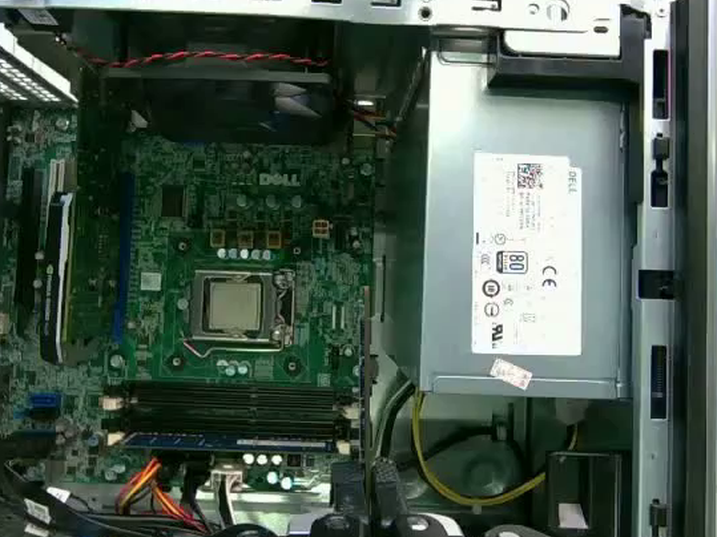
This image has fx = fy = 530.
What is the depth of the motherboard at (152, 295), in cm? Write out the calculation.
Actual size ≈ 23.9 cm
Endpoints: (0, 281), (367, 317)
Apparent size = sqrt((367 - 0)^2 + (317 - 281)^2) = 369 px
Distance = focal length * actual size / apparent size = 530 * 23.9 / 369 = 34.3 cm
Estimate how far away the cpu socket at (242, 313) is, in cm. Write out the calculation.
Actual size ≈ 4.5 cm
Endpoints: (241, 341), (244, 271)
Apparent size = sqrt((244 - 241)^2 + (341 - 271)^2) = 70 px
Distance = focal length * actual size / apparent size = 530 * 4.5 / 70 = 34.1 cm
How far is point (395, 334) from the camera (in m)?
0.282
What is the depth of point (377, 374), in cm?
34.7
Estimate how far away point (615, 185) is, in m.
0.205
